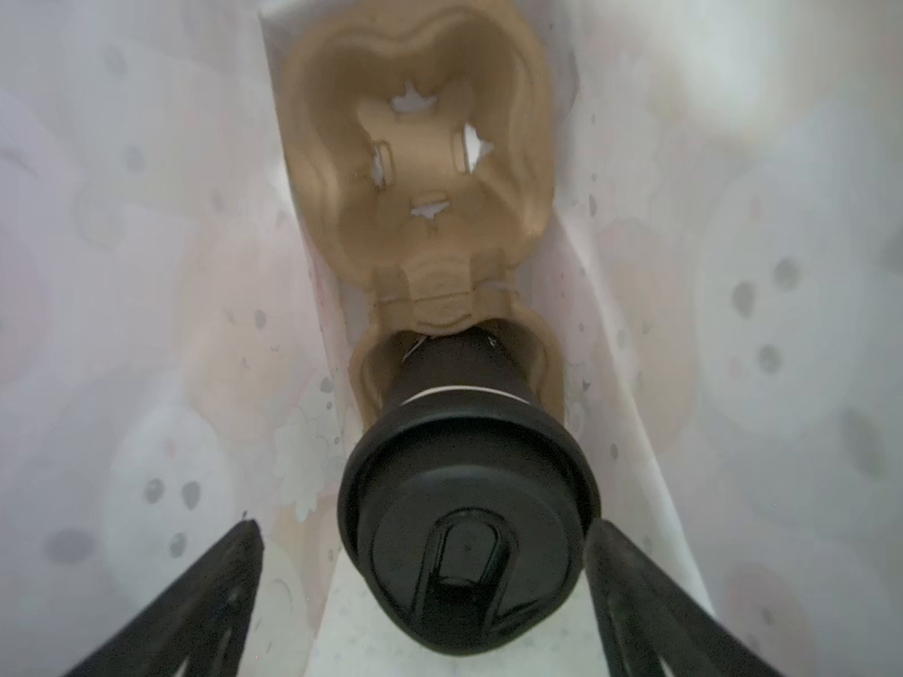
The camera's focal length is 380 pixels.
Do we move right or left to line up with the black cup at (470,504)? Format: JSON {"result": "right"}
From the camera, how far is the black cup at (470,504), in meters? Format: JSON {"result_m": 0.118}
